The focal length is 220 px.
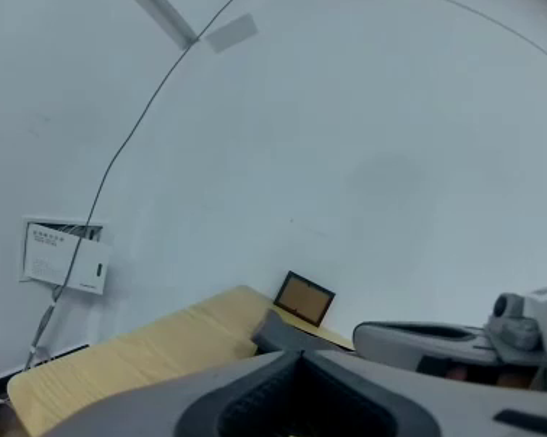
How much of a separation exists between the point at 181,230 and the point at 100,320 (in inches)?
23.14

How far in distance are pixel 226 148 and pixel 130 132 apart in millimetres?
362

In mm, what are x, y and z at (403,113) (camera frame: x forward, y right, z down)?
(573, 387, -331)

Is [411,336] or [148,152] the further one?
[148,152]

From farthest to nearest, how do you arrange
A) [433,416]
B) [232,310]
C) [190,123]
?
[190,123] > [232,310] > [433,416]

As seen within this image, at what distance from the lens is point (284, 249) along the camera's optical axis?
25.15 inches

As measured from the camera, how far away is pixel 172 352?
0.285m

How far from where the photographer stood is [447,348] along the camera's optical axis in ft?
0.307

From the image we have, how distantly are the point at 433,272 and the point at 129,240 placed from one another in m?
1.079

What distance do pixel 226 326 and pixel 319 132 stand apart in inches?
23.07

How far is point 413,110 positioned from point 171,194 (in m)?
0.859

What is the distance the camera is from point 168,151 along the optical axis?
799 mm

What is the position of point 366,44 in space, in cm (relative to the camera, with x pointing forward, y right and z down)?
(62.6, 31.0, -62.6)

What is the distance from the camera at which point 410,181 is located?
21.72 inches

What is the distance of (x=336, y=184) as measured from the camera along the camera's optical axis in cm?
61.3

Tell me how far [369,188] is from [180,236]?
0.643 m

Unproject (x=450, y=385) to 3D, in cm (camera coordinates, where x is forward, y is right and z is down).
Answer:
(5.0, 6.3, 5.9)

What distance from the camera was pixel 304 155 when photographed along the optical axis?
0.648 m

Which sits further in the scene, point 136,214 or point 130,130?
point 136,214

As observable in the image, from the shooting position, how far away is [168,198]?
77.8cm

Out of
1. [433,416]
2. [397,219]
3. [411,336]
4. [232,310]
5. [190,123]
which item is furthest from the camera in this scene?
[190,123]

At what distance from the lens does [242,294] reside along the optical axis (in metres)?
0.591
